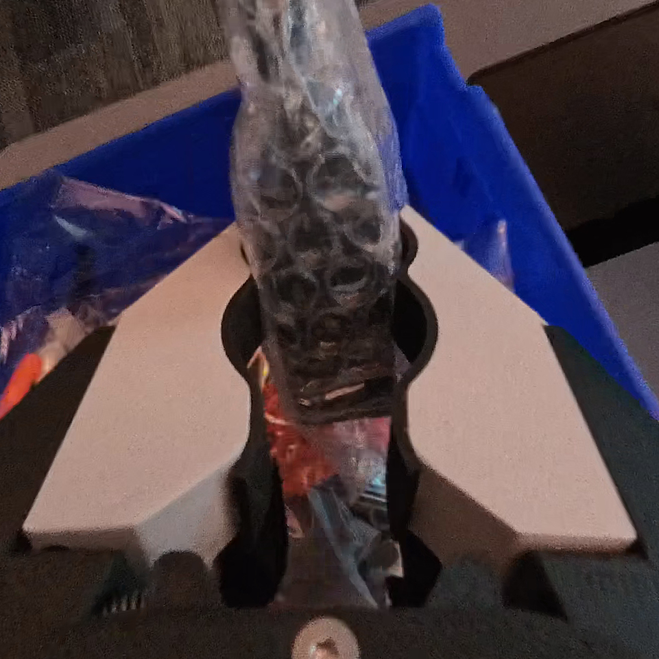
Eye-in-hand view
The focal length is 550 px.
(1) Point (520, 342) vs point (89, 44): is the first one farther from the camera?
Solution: No.
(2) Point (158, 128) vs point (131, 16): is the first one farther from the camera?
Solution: No.
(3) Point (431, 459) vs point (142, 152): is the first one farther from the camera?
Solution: No.
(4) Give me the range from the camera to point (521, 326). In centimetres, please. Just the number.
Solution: 9.4
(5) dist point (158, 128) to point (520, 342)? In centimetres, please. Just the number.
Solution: 15.4
